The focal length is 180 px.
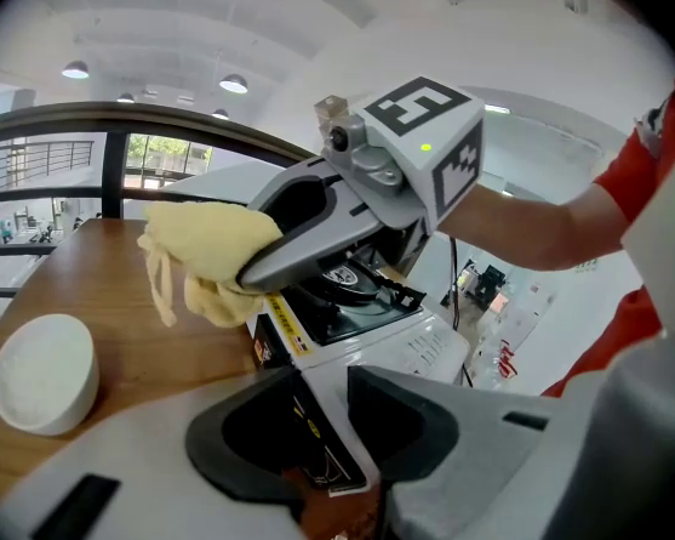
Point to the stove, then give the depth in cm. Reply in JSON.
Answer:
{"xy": [359, 330], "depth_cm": 16.3}

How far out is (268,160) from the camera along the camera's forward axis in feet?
1.670

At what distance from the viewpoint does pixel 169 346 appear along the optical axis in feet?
0.444

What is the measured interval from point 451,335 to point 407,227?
0.621 ft

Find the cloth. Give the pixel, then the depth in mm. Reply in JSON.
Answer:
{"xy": [207, 257], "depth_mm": 105}

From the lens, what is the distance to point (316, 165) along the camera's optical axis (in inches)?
5.72

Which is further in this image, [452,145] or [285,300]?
[285,300]

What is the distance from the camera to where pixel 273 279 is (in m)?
0.125

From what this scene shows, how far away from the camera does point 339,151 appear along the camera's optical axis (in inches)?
5.20

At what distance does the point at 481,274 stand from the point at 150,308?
545.1cm

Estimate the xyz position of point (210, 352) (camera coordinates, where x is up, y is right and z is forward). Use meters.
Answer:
(-0.087, -0.133, 0.156)

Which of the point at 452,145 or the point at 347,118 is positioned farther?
the point at 347,118

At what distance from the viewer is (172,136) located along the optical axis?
30.7 cm

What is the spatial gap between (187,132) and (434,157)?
57.8 centimetres

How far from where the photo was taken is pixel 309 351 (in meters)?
0.120

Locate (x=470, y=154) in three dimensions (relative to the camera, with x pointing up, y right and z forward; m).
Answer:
(0.088, 0.103, 0.113)

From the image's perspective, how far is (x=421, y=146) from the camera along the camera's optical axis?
0.104 meters
